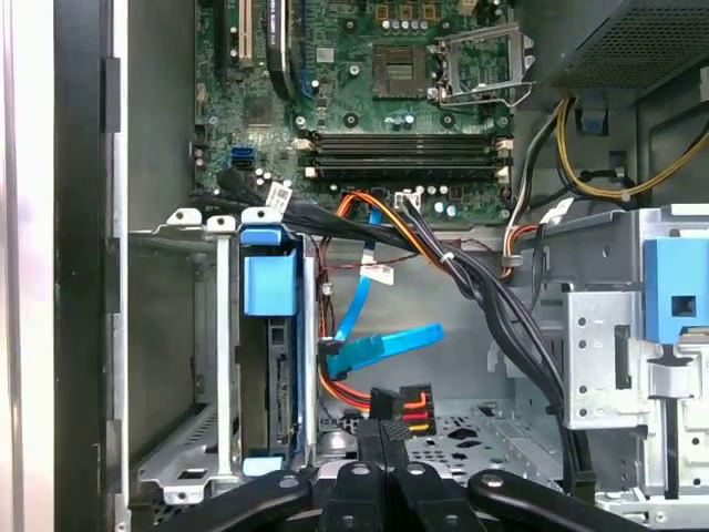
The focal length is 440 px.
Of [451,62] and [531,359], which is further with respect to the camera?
[451,62]

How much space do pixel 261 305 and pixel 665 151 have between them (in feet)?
1.046

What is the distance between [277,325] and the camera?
0.657 ft

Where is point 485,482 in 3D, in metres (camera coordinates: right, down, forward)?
(0.033, 0.052, 0.108)

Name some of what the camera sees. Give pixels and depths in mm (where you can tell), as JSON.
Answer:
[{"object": "motherboard", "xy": [366, 100], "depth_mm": 339}, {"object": "power plug", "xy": [406, 401]}, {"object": "disk", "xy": [268, 367], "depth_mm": 200}]

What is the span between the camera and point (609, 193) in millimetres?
298

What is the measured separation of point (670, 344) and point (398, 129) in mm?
229

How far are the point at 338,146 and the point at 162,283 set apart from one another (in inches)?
6.21

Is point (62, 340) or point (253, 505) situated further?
point (62, 340)

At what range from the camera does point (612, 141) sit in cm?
35.3

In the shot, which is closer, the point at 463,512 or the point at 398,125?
the point at 463,512

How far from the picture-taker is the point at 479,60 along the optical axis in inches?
13.36

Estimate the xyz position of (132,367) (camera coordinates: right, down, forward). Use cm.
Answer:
(-11.5, 5.0, 22.9)

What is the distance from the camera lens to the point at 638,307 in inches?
7.64

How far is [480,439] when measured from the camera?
0.293 metres

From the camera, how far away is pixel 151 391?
9.87 inches

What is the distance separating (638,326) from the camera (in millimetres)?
194

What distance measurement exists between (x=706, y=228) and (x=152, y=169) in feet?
0.917
